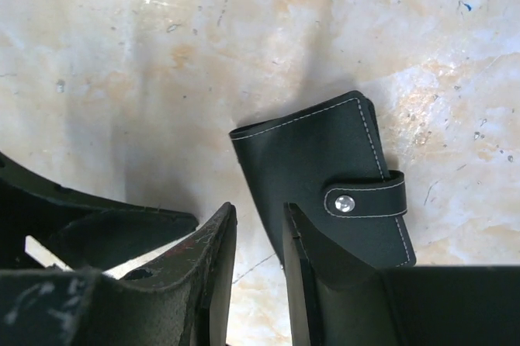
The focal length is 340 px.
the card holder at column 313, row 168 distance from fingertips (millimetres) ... 39
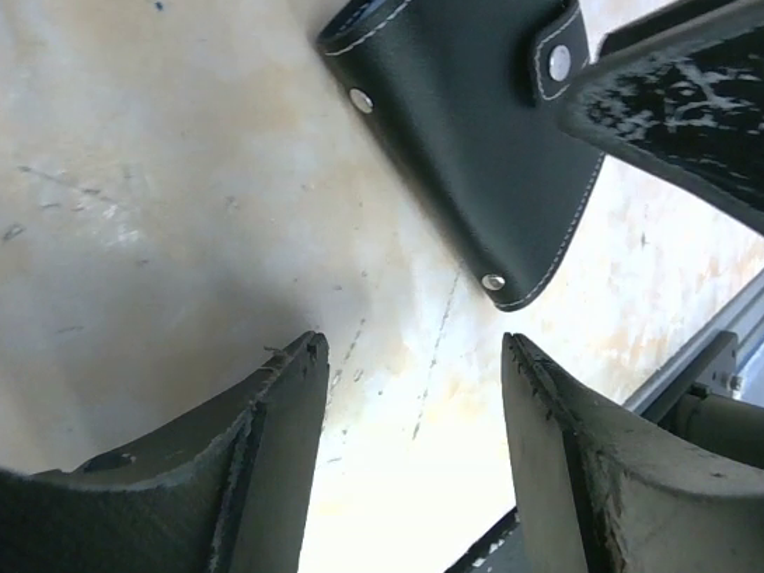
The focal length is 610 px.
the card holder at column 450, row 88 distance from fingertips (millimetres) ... 64
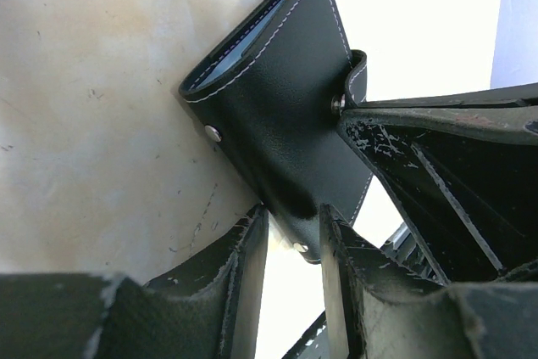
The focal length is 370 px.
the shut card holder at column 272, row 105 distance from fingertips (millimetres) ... 47
